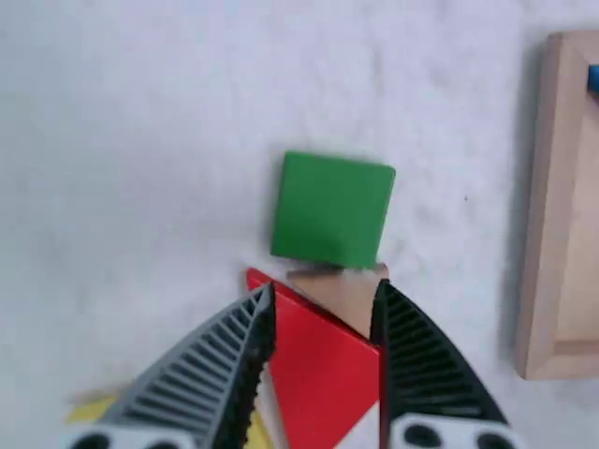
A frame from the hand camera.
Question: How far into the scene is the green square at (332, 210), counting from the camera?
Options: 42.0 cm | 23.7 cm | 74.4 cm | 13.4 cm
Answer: 13.4 cm

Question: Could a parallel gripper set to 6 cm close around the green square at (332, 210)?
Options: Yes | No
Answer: Yes

